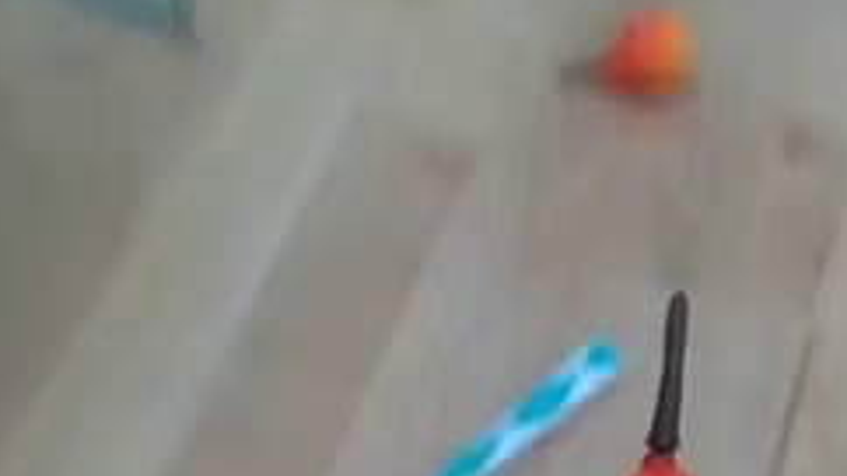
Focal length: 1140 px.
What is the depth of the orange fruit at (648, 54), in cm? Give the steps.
Real size ≈ 3.6 cm
Opposite edges: (603, 54), (694, 54)
Size in the image = 694 - 603 = 91 px
Distance from the camera = focal length * real size / size in the image = 1140 * 3.6 / 91 = 45.1 cm
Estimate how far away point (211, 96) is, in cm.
41.8
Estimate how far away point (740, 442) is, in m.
0.403
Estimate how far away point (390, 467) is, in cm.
37.4
